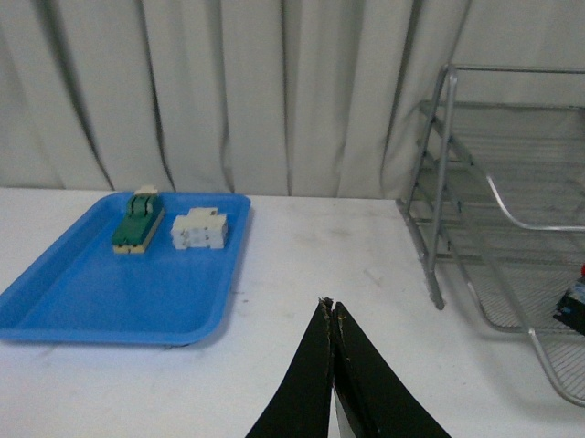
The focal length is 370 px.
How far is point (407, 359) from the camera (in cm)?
39.1
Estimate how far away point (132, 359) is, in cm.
38.8
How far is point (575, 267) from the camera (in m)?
0.516
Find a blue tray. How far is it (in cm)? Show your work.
Location: (84, 292)
Endpoints: (32, 265), (233, 270)
Apparent size = sqrt((233 - 32)**2 + (270 - 265)**2) = 201 px
Physical size ~ 25.9 cm
Depth = focal length * physical size / apparent size = 370 * 25.9 / 201 = 47.7 cm
